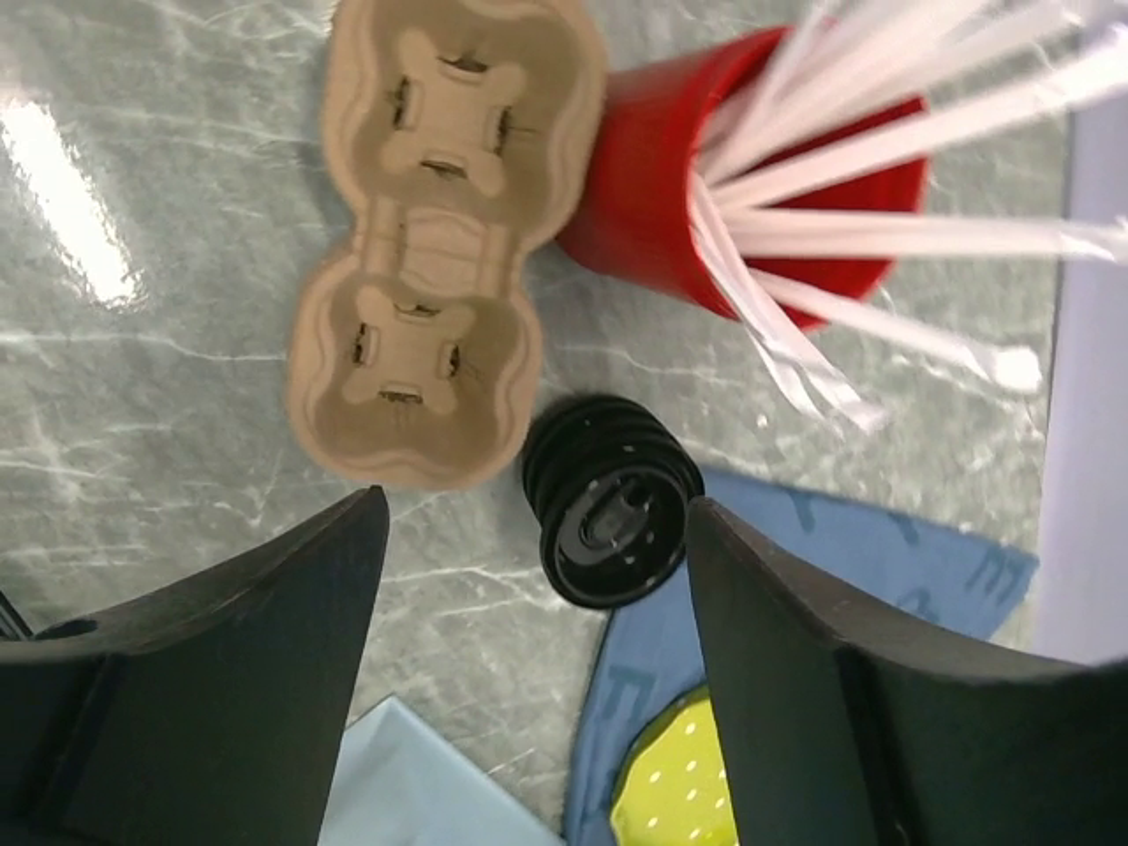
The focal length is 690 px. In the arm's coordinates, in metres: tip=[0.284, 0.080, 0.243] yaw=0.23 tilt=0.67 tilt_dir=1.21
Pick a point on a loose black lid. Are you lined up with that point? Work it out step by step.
Loose black lid: pixel (608, 520)
Going straight down, the gripper lands at: (379, 333)
Error right in the picture ≈ 0.108 m
Error up in the picture ≈ -0.105 m
Picture right, in the arm's axes = (cos(yaw), sin(yaw)) = (cos(0.23), sin(0.23)) = (0.974, 0.228)
Picture up, in the arm's axes = (-sin(yaw), cos(yaw)) = (-0.228, 0.974)
Move = error right * picture right + error up * picture up = 0.108 * (0.974, 0.228) + (-0.105) * (-0.228, 0.974) = (0.129, -0.078) m
New position = tip + move = (0.284, 0.080) + (0.129, -0.078) = (0.413, 0.002) m
Distance to move = sqrt(0.129^2 + (-0.078)^2) = 0.151 m
Lined up (within 0.02 m)? 0.151 >= 0.02, so no
